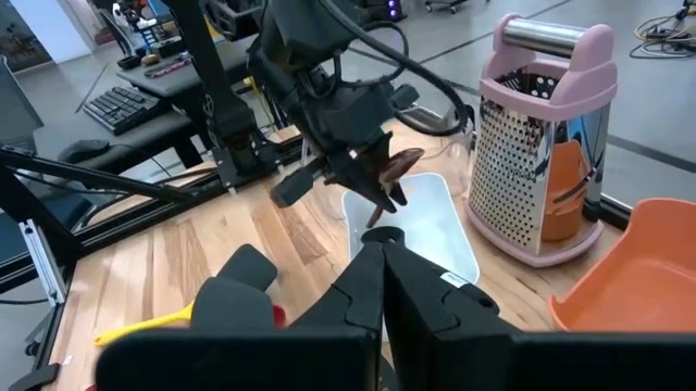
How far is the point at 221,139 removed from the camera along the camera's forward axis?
66.6cm

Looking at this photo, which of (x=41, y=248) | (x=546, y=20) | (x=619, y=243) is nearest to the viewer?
(x=619, y=243)

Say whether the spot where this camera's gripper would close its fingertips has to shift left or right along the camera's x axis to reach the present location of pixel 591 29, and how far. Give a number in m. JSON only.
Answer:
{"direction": "right", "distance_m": 0.184}

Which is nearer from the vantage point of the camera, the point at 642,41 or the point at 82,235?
the point at 82,235

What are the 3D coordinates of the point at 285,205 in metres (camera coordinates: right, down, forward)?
(-0.057, 0.008, 0.318)

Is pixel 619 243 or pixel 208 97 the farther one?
pixel 208 97

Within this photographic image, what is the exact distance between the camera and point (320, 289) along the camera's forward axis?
472mm

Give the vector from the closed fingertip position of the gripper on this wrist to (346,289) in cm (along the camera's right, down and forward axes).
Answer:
(-1.1, 0.1, -3.6)

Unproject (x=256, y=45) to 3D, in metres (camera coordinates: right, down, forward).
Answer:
(-0.087, -0.143, 0.331)

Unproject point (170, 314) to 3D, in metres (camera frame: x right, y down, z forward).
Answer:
(-0.253, 0.167, 0.499)

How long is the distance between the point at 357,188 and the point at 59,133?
1.165m

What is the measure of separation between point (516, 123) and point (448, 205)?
0.132 metres

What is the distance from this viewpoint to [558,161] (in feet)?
1.118

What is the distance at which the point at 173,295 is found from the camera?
0.525 metres

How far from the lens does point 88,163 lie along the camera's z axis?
0.843 m

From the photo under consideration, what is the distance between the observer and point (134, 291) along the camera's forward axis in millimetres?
555

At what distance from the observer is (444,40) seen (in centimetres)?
387.8

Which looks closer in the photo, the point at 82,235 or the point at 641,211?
the point at 641,211

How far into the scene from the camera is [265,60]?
322mm

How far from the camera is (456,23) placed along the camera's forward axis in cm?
426.2

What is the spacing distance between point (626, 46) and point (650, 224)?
10.763 ft

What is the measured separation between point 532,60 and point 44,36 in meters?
6.346

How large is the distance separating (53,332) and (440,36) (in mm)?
4339

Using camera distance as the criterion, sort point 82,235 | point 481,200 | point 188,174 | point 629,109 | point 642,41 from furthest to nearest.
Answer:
point 642,41, point 629,109, point 188,174, point 82,235, point 481,200

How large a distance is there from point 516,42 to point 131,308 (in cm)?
61.5

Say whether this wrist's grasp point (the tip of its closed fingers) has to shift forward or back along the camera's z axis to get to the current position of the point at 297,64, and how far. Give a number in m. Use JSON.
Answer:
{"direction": "forward", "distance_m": 0.183}

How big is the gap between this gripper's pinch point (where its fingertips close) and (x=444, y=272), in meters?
0.251
